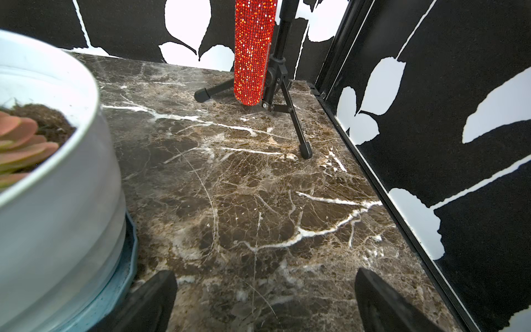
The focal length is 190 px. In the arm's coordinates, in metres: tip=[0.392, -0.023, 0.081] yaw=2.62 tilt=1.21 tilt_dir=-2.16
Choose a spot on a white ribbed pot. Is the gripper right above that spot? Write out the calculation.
White ribbed pot: at (63, 209)
Going straight down, the gripper lands at: (247, 303)
Gap right in the image ≈ -0.078 m
Gap up in the image ≈ 0.007 m
Image right, in the arm's axes = (cos(yaw), sin(yaw)) = (cos(2.62), sin(2.62)) = (-0.867, 0.498)
Image up, in the arm's axes = (-sin(yaw), cos(yaw)) = (-0.498, -0.867)
Move = gap right × image right + gap up × image up = -0.078 × (-0.867, 0.498) + 0.007 × (-0.498, -0.867) = (0.064, -0.045) m
Target = tip + move = (0.392, -0.023) + (0.064, -0.045) = (0.456, -0.068) m
Length of the move = √(0.064² + (-0.045)²) = 0.078 m
Lined up (within 0.02 m)? 0.078 ≥ 0.02, so no
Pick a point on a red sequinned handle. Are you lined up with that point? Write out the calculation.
Red sequinned handle: at (255, 12)
Going straight down, the gripper lands at: (247, 303)
Gap right in the image ≈ -0.023 m, after correcting for the viewing angle (in raw pixels, the point is right of the landing spot)
Gap up in the image ≈ 0.180 m
Image right, in the arm's axes = (cos(yaw), sin(yaw)) = (cos(2.62), sin(2.62)) = (-0.867, 0.498)
Image up, in the arm's axes = (-sin(yaw), cos(yaw)) = (-0.498, -0.867)
Move = gap right × image right + gap up × image up = -0.023 × (-0.867, 0.498) + 0.180 × (-0.498, -0.867) = (-0.070, -0.168) m
Target = tip + move = (0.392, -0.023) + (-0.070, -0.168) = (0.322, -0.191) m
Length of the move = √((-0.070)² + (-0.168)²) = 0.182 m
Lined up (within 0.02 m)? 0.182 ≥ 0.02, so no
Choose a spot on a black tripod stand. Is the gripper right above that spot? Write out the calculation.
Black tripod stand: at (277, 80)
Going straight down, the gripper lands at: (247, 303)
Gap right in the image ≈ 0.018 m
Gap up in the image ≈ 0.233 m
Image right, in the arm's axes = (cos(yaw), sin(yaw)) = (cos(2.62), sin(2.62)) = (-0.867, 0.498)
Image up, in the arm's axes = (-sin(yaw), cos(yaw)) = (-0.498, -0.867)
Move = gap right × image right + gap up × image up = 0.018 × (-0.867, 0.498) + 0.233 × (-0.498, -0.867) = (-0.132, -0.193) m
Target = tip + move = (0.392, -0.023) + (-0.132, -0.193) = (0.260, -0.216) m
Length of the move = √((-0.132)² + (-0.193)²) = 0.234 m
Lined up (within 0.02 m)? 0.234 ≥ 0.02, so no
